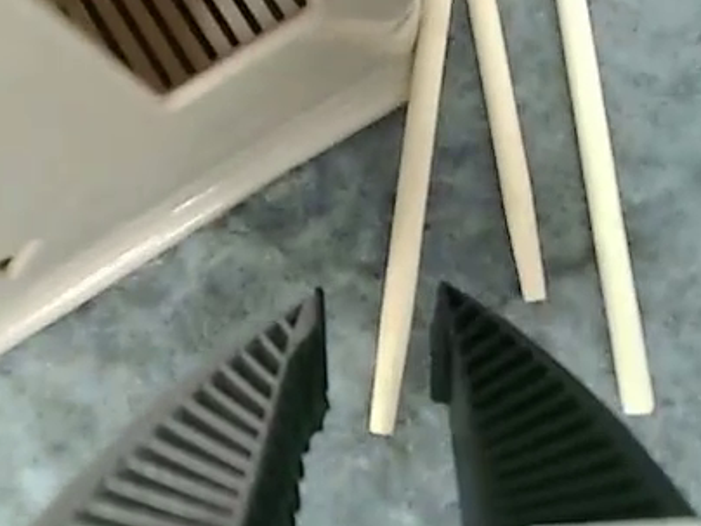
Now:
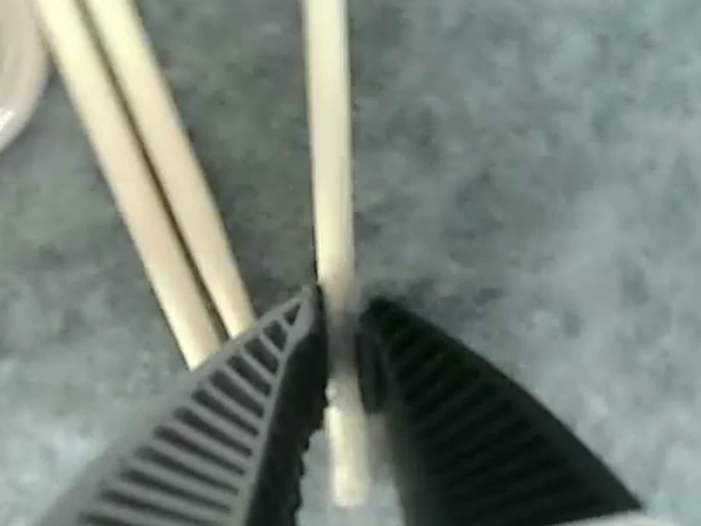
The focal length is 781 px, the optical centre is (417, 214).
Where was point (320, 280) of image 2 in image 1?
[598, 273]
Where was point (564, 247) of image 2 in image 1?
out of view
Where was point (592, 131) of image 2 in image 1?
out of view
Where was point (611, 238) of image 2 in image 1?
out of view
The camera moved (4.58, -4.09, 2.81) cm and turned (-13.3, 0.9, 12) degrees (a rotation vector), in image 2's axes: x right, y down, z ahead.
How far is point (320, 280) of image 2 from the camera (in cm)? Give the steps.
Same point in image 1: (598, 273)
Lens distortion: small
Without the rotation = (598, 273) rotated by (13.3, -0.9, -12) degrees = (577, 54)
Shift in x = 577 − 320 = 257 px
Pixels from centre = 577 − 417 = 160 px
Depth = (focal length × move right − pixels from centre × move ahead) / shift = (781 × 4.58 − 160 × 2.81) / 257 = (3576.98 − 449.6) / 257 = 3127.38 / 257 = 12.2 cm
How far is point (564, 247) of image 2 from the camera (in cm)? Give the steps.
Same point in image 1: out of view, so can't triangulate
Depth by eye ≈ 12.2 cm
